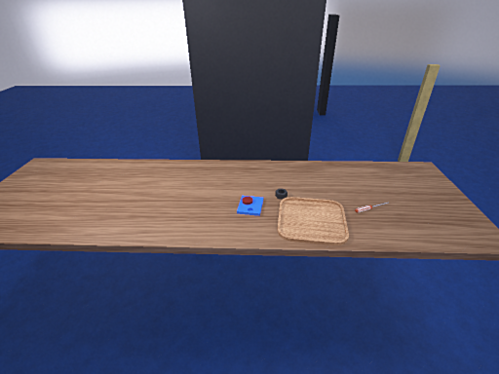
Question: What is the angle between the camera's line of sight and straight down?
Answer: about 56 degrees

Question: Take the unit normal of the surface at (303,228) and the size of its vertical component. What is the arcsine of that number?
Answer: about 90 degrees

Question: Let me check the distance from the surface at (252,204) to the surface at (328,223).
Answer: about 26.1 cm

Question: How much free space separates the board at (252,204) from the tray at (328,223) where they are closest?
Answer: about 6.1 cm

